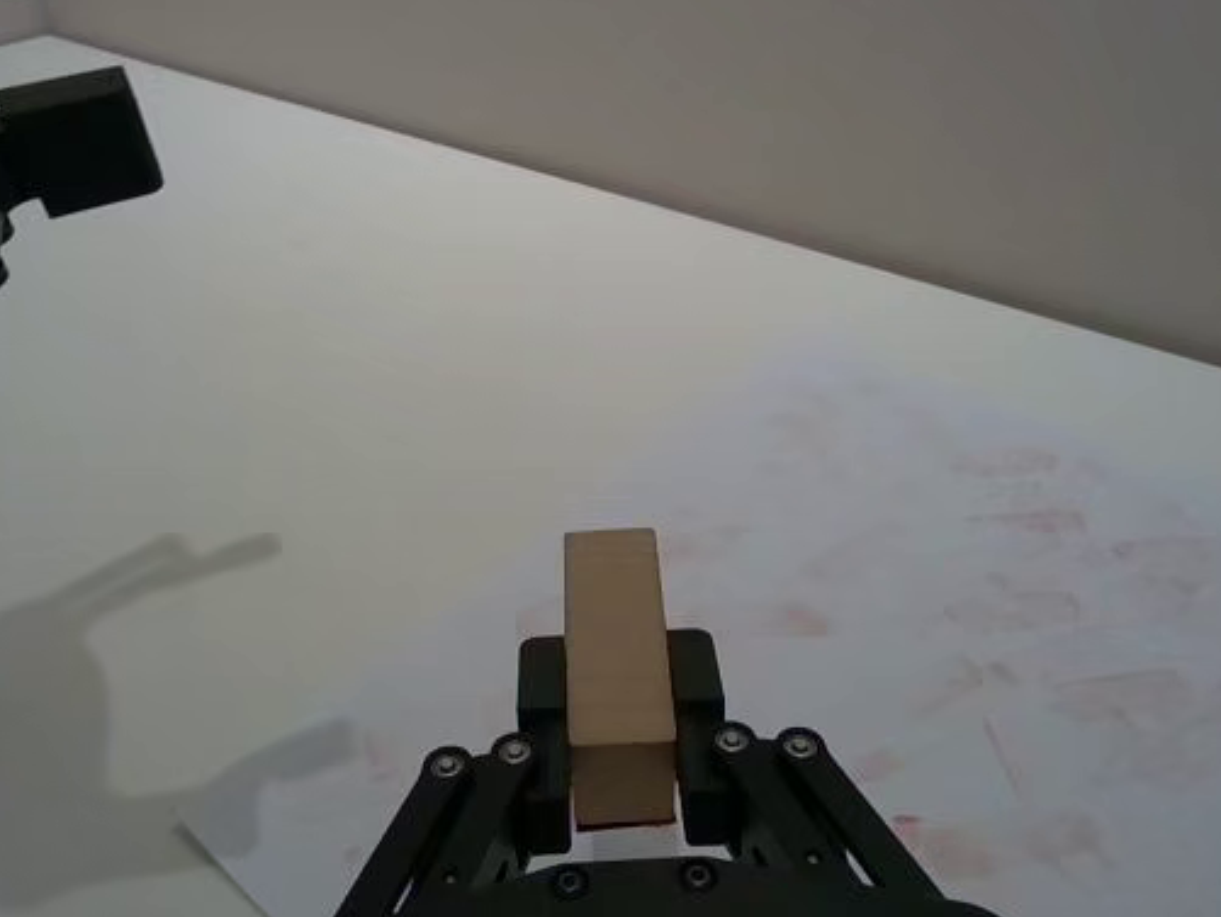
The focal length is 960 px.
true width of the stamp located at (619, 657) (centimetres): 2
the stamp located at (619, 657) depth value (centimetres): 17
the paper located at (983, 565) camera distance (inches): 12
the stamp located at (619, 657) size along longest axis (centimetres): 5
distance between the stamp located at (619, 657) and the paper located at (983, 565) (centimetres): 18
